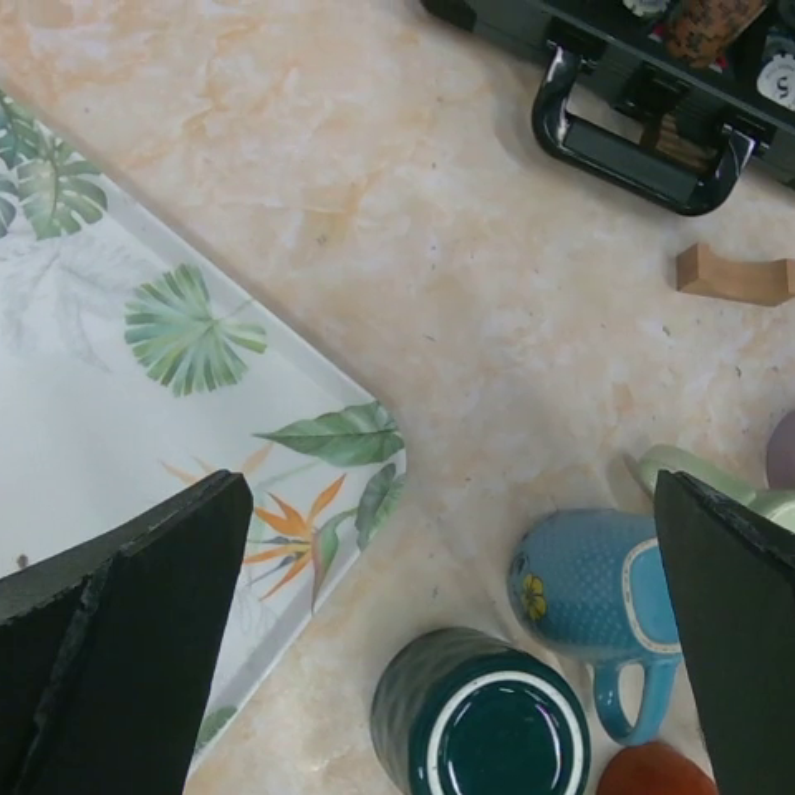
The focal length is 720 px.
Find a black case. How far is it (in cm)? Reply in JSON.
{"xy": [580, 37], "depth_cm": 42.6}
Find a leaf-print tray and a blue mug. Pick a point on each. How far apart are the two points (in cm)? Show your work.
Leaf-print tray: pixel (10, 365), depth ~ 35.2 cm
Blue mug: pixel (590, 597), depth ~ 33.3 cm
Gap across the image ~ 30.3 cm
Depth gap = 35.2 - 33.3 = 1.9 cm
Straight-line distance = sqrt(gap across the image**2 + depth gap**2) = sqrt(30.3**2 + 1.9**2) = 30.4 cm
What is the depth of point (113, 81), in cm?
40.2
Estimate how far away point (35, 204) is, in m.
0.371
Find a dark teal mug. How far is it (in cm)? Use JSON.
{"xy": [479, 729], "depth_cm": 30.1}
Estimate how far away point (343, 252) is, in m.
0.417
